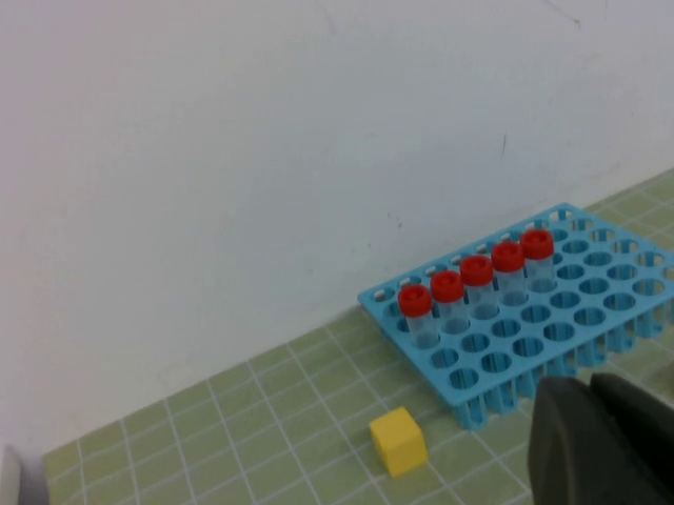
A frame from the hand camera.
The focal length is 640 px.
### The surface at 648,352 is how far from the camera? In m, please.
approximately 0.596 meters

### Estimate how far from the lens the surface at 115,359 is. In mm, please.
approximately 703 millimeters

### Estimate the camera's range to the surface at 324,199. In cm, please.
approximately 70.1 centimeters

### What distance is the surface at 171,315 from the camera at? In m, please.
approximately 0.703 meters

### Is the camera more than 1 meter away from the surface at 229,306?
no

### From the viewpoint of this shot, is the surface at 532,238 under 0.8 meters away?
yes

